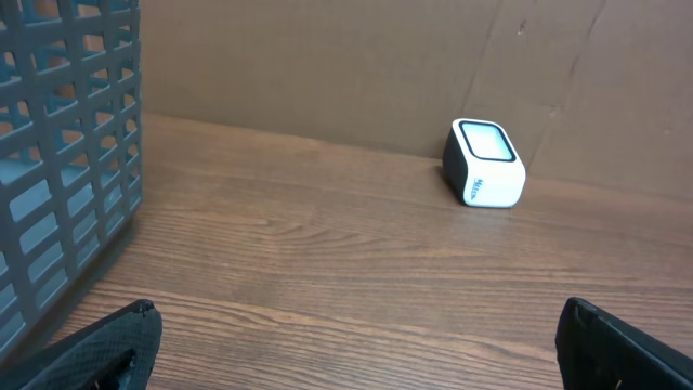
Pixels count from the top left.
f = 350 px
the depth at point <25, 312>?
0.203 meters
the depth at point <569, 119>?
0.577 meters
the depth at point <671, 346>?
0.332 meters
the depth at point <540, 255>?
0.425 meters
